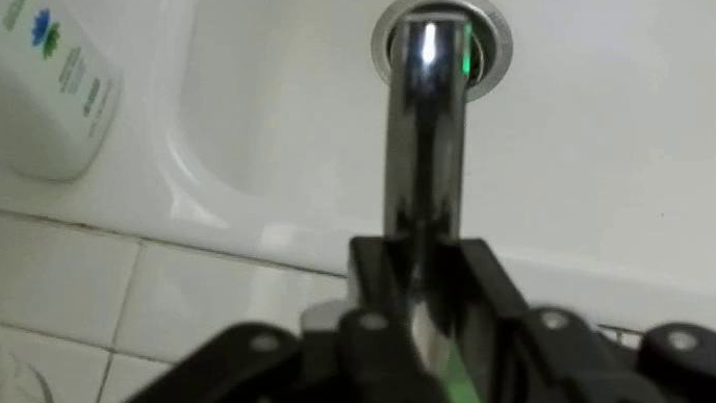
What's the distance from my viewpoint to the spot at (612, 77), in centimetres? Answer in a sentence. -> The spot at (612, 77) has a depth from the camera of 62.4 cm.
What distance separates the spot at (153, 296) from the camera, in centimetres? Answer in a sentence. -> The z-distance from the camera to the spot at (153, 296) is 35.9 cm.
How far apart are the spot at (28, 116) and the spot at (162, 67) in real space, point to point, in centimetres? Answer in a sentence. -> A straight line from the spot at (28, 116) to the spot at (162, 67) would be 9.8 cm long.
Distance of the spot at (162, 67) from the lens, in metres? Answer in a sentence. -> The camera sees the spot at (162, 67) at a depth of 0.407 m.
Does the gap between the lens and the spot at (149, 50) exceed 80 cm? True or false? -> false
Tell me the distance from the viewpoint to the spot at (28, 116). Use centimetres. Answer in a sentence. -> The z-distance from the camera to the spot at (28, 116) is 32.3 cm.
